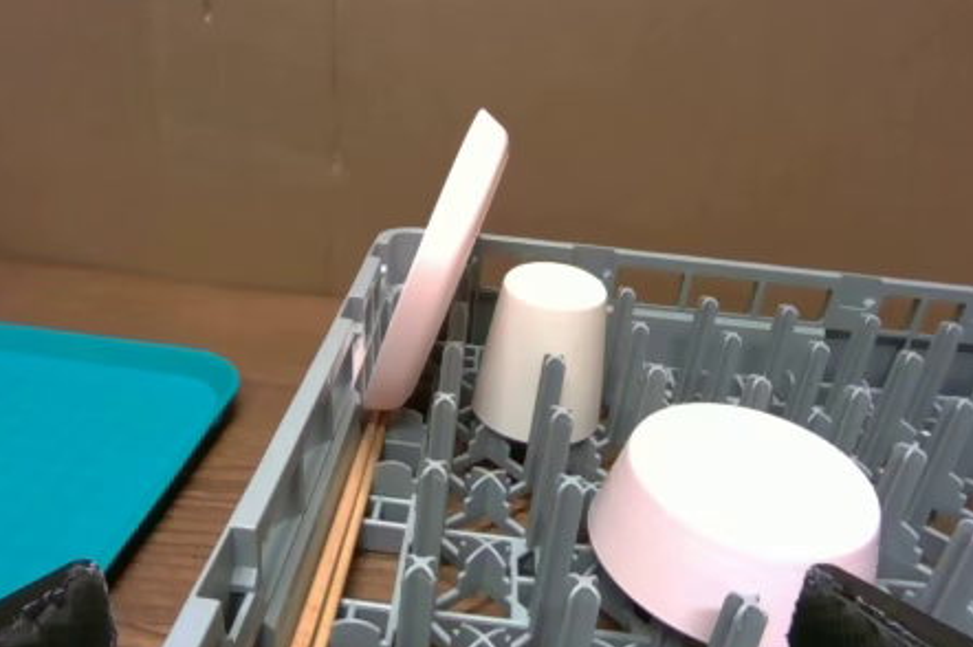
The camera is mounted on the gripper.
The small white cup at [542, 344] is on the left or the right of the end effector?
Right for the small white cup at [542, 344].
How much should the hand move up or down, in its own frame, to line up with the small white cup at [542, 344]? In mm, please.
In the end effector's frame, the vertical correction needed to align with the small white cup at [542, 344] is 87 mm down.
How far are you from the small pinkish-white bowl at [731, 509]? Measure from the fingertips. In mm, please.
The small pinkish-white bowl at [731, 509] is 200 mm away.
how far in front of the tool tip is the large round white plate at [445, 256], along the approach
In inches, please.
The large round white plate at [445, 256]: 9.6 in.
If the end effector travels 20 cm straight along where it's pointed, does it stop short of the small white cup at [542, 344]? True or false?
true
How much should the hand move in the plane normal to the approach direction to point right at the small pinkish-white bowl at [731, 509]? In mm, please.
The in-plane displacement from the gripper axis to the small pinkish-white bowl at [731, 509] amounts to 104 mm right and 95 mm down.
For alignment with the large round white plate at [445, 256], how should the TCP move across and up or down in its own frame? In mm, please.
The in-plane displacement from the gripper axis to the large round white plate at [445, 256] amounts to 3 mm left and 30 mm down.
